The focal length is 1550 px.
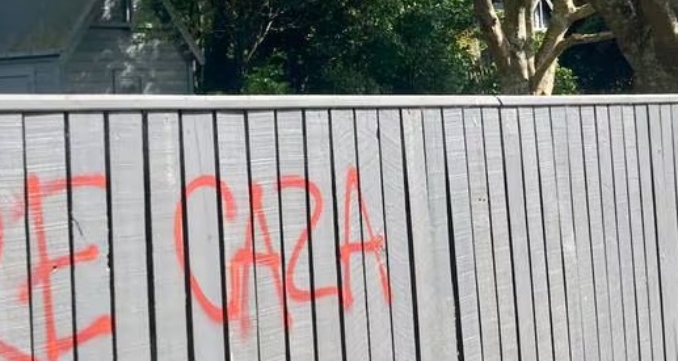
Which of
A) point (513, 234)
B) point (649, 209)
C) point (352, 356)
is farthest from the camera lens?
point (649, 209)

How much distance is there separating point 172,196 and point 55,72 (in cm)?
1761

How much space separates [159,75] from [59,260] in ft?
64.9

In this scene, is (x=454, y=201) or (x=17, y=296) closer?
(x=17, y=296)

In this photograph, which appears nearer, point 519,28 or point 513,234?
point 513,234

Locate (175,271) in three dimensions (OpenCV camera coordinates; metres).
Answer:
(-0.53, 0.29, 5.00)

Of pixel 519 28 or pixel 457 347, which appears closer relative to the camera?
pixel 457 347

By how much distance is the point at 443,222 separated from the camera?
6.53 m

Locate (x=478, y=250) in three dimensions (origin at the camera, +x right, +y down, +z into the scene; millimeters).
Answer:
(597, 298, 6750)

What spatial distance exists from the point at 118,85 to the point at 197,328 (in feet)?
61.9

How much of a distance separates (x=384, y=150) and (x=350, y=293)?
2.01ft

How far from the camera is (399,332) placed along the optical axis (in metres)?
6.18

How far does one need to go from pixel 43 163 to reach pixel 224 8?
2068 centimetres

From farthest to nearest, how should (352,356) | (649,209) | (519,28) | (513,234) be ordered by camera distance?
(519,28)
(649,209)
(513,234)
(352,356)

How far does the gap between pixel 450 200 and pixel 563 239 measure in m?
1.08

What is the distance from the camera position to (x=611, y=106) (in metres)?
8.01

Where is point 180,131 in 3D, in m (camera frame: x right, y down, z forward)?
(-0.52, -0.16, 5.05)

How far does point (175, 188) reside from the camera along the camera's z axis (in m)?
5.01

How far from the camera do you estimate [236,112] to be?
5332 millimetres

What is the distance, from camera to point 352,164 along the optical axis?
594 cm

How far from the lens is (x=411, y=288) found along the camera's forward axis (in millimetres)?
6275

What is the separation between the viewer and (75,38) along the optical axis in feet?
73.3

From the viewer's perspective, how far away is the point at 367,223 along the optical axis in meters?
6.03
